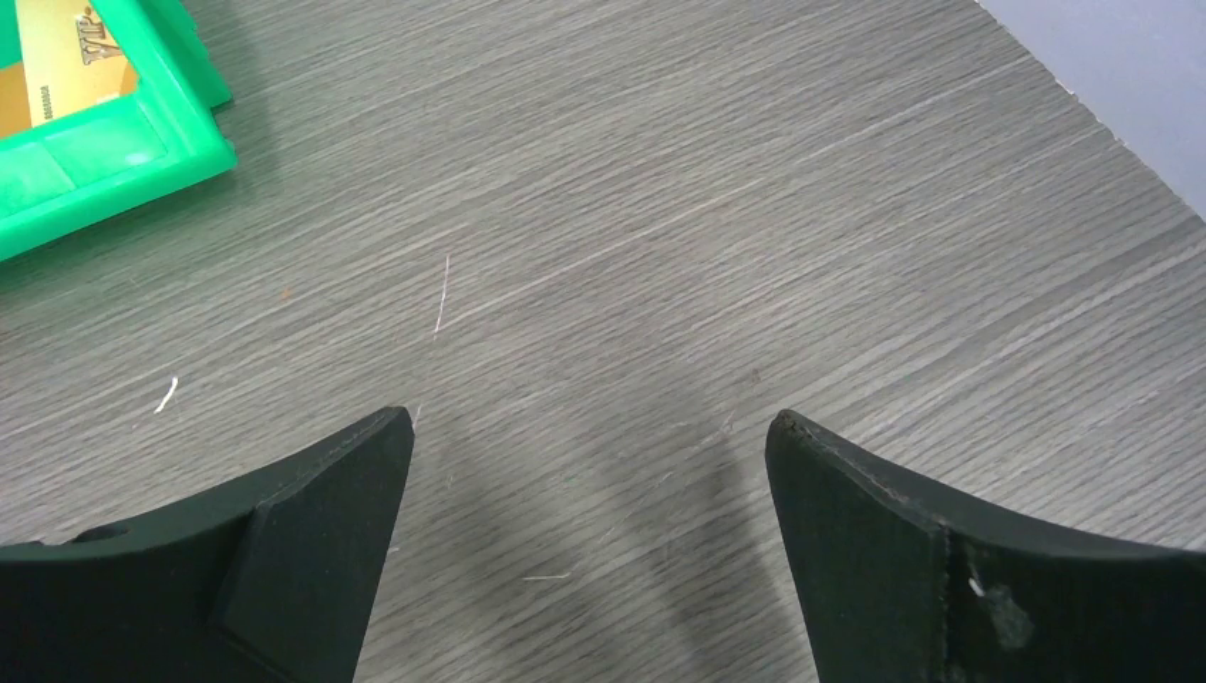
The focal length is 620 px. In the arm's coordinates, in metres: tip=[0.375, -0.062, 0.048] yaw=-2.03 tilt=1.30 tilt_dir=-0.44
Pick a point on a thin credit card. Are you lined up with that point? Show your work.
Thin credit card: pixel (81, 74)
Where the gripper would land, going straight down: (591, 460)
Gap right in the image ≈ -0.195 m
Gap up in the image ≈ 0.147 m
Image right, in the arm's axes = (cos(yaw), sin(yaw)) = (cos(-2.03), sin(-2.03)) = (-0.443, -0.896)
Image up, in the arm's axes = (-sin(yaw), cos(yaw)) = (0.896, -0.443)
Move = gap right · image right + gap up · image up = -0.195 · (-0.443, -0.896) + 0.147 · (0.896, -0.443) = (0.218, 0.110) m
Goal = tip + move = (0.375, -0.062) + (0.218, 0.110) = (0.593, 0.048) m
Distance to move = √(0.218² + 0.110²) = 0.244 m
Lined up (within 0.02 m)? 0.244 ≥ 0.02, so no
